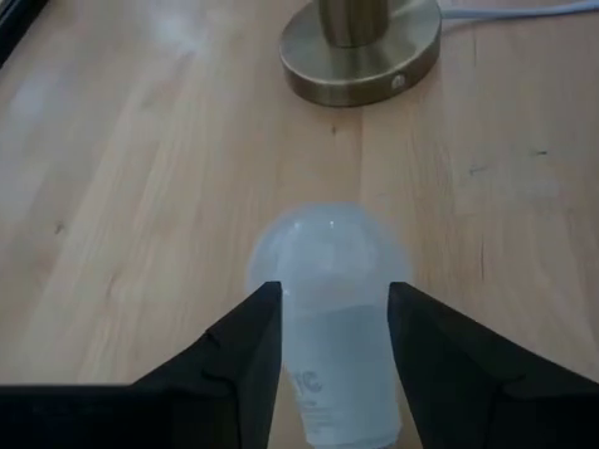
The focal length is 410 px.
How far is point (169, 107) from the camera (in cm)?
29.6
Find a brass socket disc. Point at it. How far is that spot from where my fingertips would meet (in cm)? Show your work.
Where the fingertips would meet: at (335, 300), depth ≈ 11.0 cm
Brass socket disc: at (337, 76), depth ≈ 24.5 cm
Forward = object depth - fingertip depth = 24.5 - 11.0 = 13.5 cm
Right of the fingertips ≈ 1.4 cm
Down from the fingertips ≈ -11.1 cm
Straight-line distance = sqrt(forward^2 + right^2 + down^2) = sqrt(13.5^2 + 1.4^2 + (-11.1)^2) = 17.5 cm
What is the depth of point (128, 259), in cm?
23.8
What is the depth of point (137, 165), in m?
0.275
